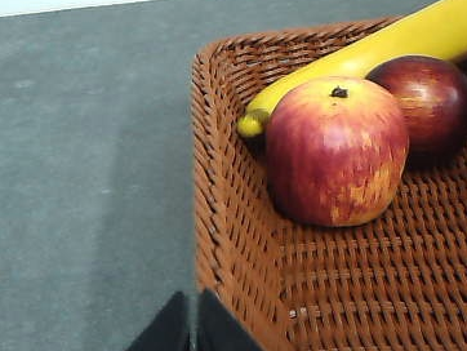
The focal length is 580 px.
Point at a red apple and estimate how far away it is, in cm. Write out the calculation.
Pixel: (337, 133)
Opposite edges: (337, 78), (337, 225)
Apparent size = 225 − 78 = 147 px
Actual size ≈ 7.3 cm
Depth = focal length × actual size ÷ apparent size = 580 × 7.3 ÷ 147 = 28.8 cm
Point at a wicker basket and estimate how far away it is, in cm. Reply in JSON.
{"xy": [444, 314], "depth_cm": 25.2}
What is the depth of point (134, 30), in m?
0.633
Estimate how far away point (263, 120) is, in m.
0.332
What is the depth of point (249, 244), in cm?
25.3
